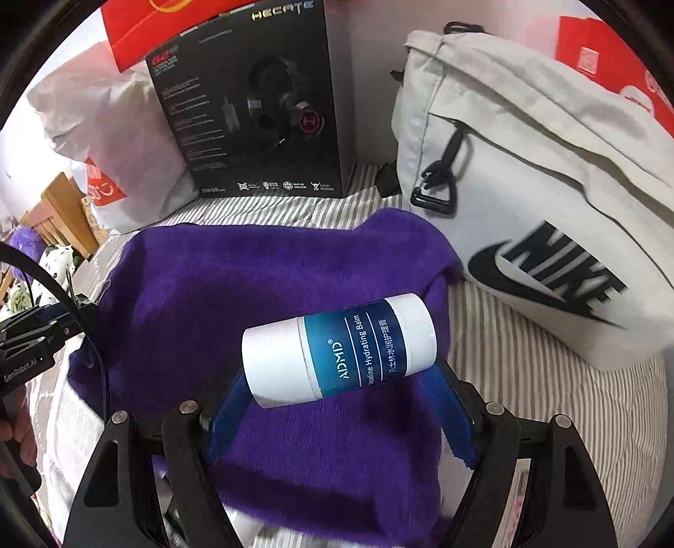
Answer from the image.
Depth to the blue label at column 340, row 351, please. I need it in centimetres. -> about 9.0 centimetres
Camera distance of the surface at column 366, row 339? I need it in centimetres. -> about 9.3 centimetres
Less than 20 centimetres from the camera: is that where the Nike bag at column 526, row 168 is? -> yes
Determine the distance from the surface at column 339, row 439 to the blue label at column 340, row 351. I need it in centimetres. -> about 9.5 centimetres
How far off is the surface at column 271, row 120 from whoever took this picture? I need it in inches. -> about 8.4 inches
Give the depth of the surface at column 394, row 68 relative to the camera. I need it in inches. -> about 8.0 inches
